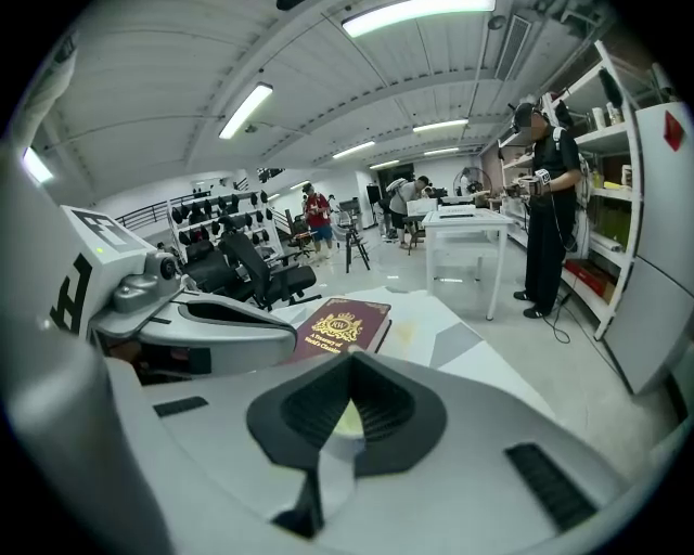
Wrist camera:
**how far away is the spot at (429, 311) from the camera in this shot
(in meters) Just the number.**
0.33

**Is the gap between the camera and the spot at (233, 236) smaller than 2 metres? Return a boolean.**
true

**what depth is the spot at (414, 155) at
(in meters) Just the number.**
4.61

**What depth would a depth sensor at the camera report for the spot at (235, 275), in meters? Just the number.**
1.75

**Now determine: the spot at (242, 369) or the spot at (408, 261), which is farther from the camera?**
spot at (408, 261)

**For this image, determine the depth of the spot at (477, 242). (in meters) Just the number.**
1.06

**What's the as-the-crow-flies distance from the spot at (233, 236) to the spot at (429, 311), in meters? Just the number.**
1.55

